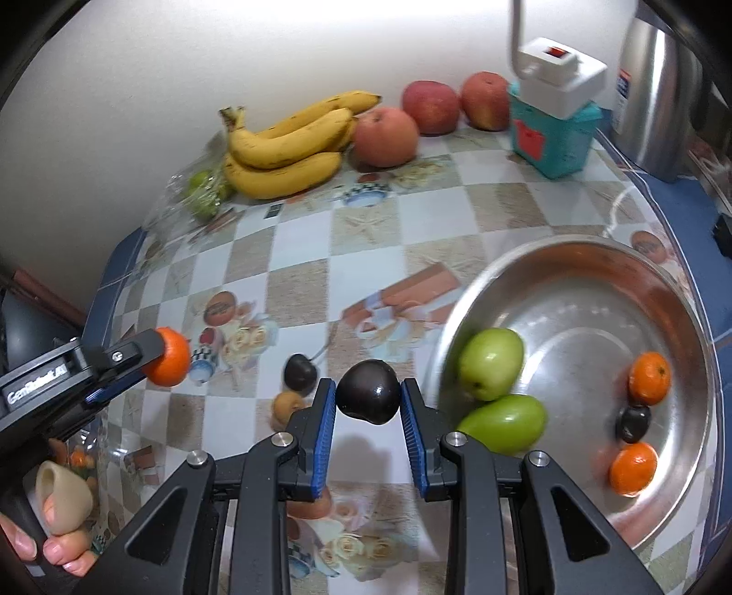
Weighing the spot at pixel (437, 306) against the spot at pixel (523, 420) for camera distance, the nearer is the spot at pixel (523, 420).
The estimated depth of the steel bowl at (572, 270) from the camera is 16.6 cm.
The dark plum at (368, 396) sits 11.6 cm from the camera.
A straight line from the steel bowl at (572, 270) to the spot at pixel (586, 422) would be 11.1 cm long.
